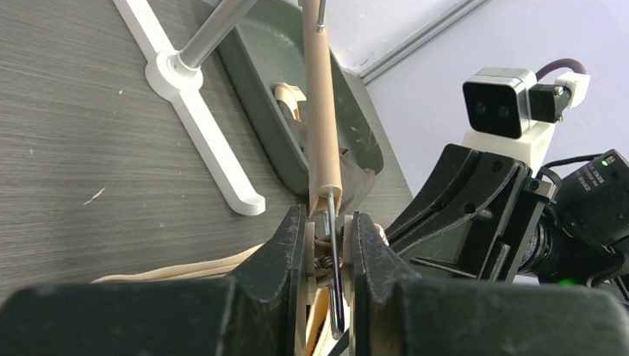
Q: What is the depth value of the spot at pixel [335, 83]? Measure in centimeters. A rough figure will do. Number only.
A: 70
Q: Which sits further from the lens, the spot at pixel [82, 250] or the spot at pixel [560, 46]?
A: spot at pixel [560, 46]
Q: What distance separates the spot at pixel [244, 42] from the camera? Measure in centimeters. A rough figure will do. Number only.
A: 49
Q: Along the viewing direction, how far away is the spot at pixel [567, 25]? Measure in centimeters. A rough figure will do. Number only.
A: 73
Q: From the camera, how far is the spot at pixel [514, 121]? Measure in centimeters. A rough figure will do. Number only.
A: 24
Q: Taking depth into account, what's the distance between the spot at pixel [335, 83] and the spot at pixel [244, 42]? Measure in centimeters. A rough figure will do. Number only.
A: 25
